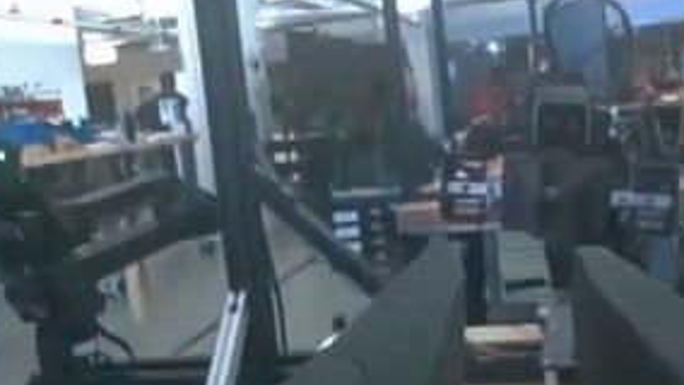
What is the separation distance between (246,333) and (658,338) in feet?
2.635

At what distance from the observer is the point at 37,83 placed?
5060mm

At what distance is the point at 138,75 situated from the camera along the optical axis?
5.155 meters

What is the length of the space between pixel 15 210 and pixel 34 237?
0.050 m

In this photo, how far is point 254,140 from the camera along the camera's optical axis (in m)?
0.849

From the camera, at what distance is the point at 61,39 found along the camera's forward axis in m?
5.118

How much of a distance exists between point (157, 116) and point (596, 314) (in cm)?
523.5

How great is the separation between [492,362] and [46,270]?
0.522 m

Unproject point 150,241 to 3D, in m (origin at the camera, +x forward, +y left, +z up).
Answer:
(1.004, 0.231, -0.060)

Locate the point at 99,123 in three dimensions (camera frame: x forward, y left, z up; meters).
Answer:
(5.147, 1.498, 0.437)

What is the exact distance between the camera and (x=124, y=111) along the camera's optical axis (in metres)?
5.160

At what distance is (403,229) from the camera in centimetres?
233.0

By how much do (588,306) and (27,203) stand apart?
86.9 cm

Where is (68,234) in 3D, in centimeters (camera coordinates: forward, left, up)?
(94.2, 30.8, -4.7)

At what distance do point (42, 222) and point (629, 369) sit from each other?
89.9 cm

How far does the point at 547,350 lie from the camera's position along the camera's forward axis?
2.496ft

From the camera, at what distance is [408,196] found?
2549 mm

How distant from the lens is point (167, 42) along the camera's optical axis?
5158mm
